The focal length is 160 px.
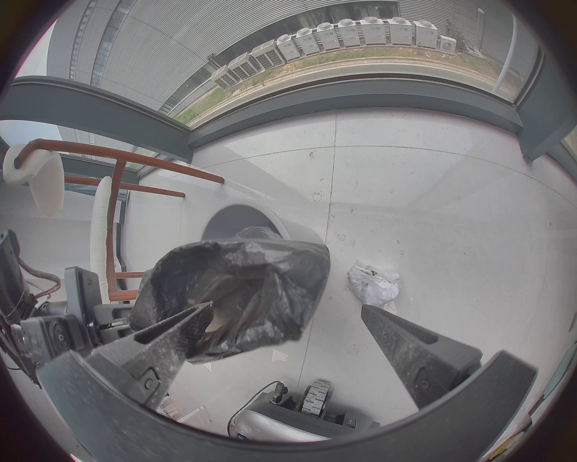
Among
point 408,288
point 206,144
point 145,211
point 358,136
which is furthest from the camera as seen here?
point 145,211

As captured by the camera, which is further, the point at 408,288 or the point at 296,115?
the point at 296,115

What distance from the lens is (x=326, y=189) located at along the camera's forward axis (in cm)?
41.9

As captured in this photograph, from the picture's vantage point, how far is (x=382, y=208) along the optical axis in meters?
0.351

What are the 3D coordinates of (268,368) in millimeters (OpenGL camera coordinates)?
(-75, -529, -485)

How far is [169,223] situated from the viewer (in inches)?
33.56

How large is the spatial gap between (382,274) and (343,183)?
24.8 centimetres

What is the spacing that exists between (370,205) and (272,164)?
13.33 inches

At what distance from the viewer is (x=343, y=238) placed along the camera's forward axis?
1.290 feet

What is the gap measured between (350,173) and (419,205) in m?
0.197

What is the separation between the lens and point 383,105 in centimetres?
33.2

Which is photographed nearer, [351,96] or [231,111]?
[351,96]

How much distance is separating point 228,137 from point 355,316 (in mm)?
836

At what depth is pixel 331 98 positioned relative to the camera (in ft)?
1.190

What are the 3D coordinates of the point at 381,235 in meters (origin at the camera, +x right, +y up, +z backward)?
(0.232, -0.009, -0.350)

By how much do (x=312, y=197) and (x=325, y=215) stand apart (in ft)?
0.215

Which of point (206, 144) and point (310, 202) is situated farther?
point (206, 144)

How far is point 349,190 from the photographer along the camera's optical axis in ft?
1.278

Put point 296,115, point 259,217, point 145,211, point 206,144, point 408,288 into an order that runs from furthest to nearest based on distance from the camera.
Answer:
point 145,211 → point 206,144 → point 296,115 → point 408,288 → point 259,217

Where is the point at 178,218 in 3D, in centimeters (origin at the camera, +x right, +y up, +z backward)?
(-63.6, 7.7, -79.3)

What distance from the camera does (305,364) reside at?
0.420 metres

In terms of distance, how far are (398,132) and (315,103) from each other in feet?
0.859

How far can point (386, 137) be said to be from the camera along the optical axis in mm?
342
